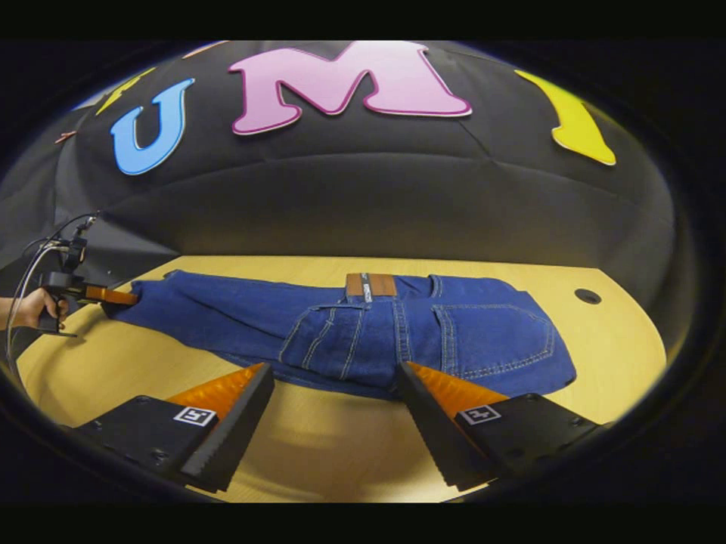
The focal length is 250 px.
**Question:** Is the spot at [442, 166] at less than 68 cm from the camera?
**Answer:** Yes

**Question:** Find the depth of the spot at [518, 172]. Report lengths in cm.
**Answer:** Roughly 31.8 cm

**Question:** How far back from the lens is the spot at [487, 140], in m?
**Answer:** Roughly 0.294 m

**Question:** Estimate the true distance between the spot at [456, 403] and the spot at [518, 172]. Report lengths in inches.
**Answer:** Roughly 16.3 in

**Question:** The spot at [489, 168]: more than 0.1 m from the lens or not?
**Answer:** Yes

